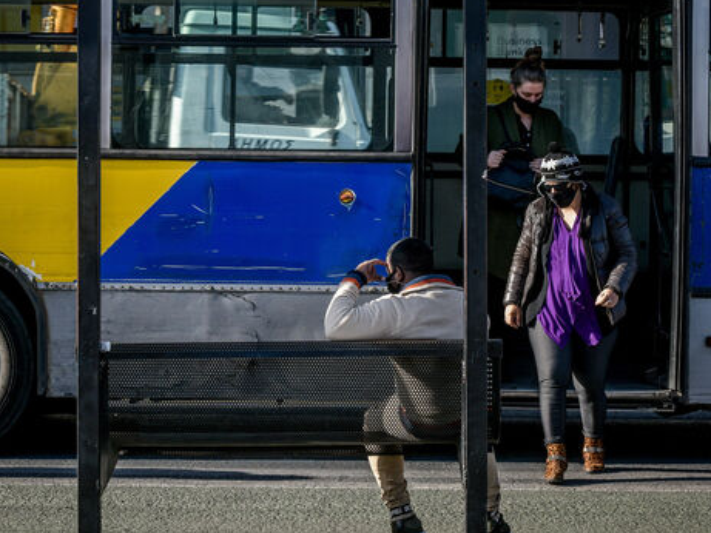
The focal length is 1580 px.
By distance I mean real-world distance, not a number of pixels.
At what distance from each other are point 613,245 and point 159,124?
2604 millimetres

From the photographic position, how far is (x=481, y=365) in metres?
5.97

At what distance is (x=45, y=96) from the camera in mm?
8866

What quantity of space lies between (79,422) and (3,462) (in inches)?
112

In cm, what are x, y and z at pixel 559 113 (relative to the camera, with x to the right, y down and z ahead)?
(144, -109, 1126)

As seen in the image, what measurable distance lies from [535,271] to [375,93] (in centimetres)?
137

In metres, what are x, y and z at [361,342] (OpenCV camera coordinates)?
(0.02, 0.30, 6.22)

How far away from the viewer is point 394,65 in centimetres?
888

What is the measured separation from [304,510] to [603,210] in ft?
7.86

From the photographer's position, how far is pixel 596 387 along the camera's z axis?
8524 millimetres

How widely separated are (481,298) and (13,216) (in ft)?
12.4

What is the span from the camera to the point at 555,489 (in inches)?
321

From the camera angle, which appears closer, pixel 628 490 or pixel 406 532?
pixel 406 532

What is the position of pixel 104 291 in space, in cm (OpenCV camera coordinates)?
(-141, 14, 885)

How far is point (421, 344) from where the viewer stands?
6184mm

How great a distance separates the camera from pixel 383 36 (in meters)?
8.88

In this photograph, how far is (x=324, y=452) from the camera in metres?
6.31

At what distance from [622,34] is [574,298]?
2990 mm

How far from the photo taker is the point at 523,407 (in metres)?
9.90

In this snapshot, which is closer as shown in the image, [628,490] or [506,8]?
[628,490]

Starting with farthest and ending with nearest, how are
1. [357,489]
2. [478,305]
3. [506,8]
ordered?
1. [506,8]
2. [357,489]
3. [478,305]

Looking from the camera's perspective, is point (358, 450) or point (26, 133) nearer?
point (358, 450)

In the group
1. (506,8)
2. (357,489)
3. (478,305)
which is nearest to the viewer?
(478,305)
